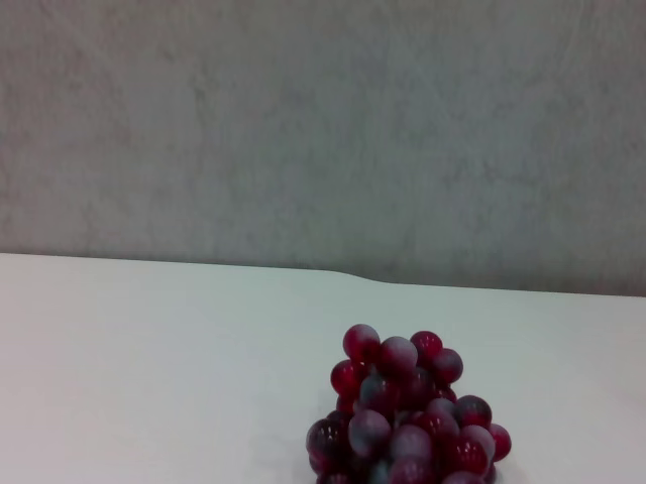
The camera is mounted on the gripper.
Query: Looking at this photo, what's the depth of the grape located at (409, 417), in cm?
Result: About 27.8cm.
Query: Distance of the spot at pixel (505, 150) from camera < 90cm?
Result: Yes.
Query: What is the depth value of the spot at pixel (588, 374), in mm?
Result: About 425mm.
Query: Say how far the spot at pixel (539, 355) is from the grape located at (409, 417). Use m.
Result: About 0.206m.
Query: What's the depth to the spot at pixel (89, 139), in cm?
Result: About 52.0cm.
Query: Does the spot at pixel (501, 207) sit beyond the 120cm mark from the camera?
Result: No.
